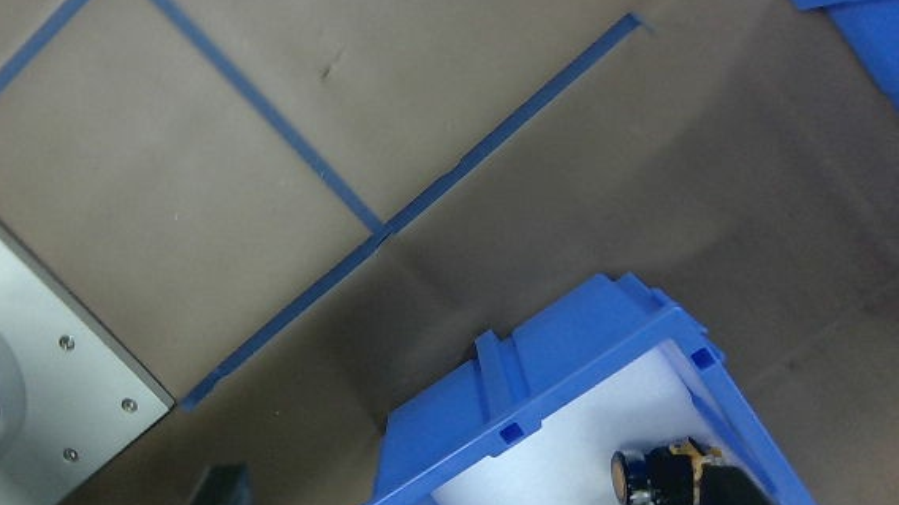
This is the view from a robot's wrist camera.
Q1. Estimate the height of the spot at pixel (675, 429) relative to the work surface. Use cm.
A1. 2.8 cm

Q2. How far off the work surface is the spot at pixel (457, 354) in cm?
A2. 0.0 cm

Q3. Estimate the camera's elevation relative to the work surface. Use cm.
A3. 47.2 cm

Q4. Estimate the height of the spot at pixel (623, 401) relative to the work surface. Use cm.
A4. 2.7 cm

